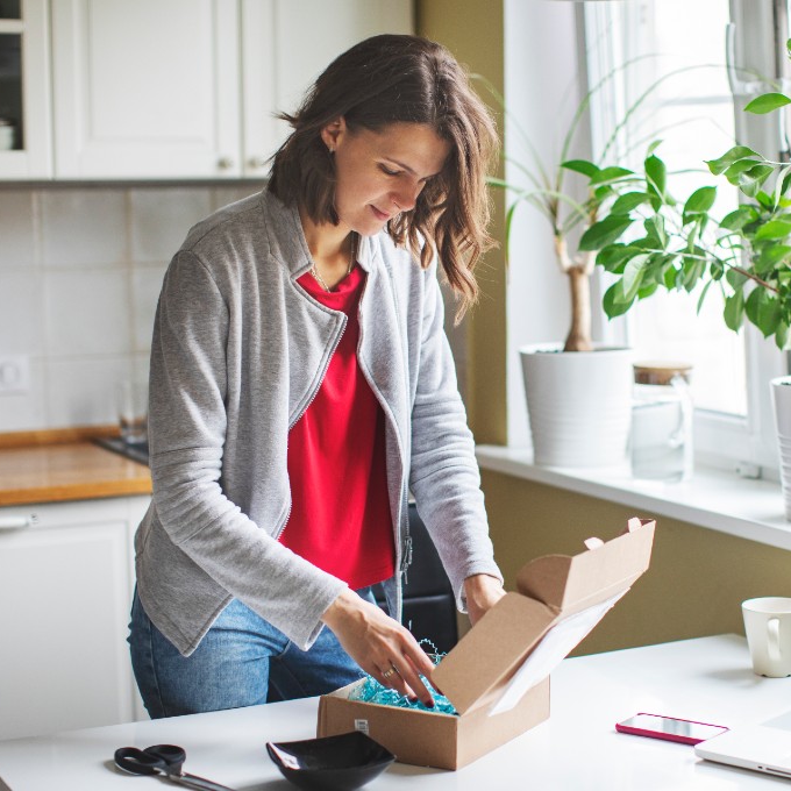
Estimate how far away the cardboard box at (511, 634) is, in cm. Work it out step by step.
Edge pixels: (319, 735), (653, 519)
Physical span parallel to the image plane: about 41.5 cm
Apparent span = sqrt((653 - 319)^2 + (735 - 519)^2) = 398 px
Focal length: about 1330 px
Distance from the camera = focal length * physical span / apparent span = 1330 * 41.5 / 398 = 138.7 cm
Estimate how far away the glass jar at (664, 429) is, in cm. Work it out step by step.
Edge pixels: (662, 364), (662, 481)
Physical span parallel to the image plane: about 20.3 cm
Apparent span = 481 - 364 = 117 px
Distance from the camera = focal length * physical span / apparent span = 1330 * 20.3 / 117 = 230.8 cm
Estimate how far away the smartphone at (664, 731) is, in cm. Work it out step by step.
Edge pixels: (615, 724), (728, 730)
Physical span parallel to the image plane: about 12.8 cm
Apparent span = sqrt((728 - 615)^2 + (730 - 724)^2) = 113 px
Distance from the camera = focal length * physical span / apparent span = 1330 * 12.8 / 113 = 150.7 cm
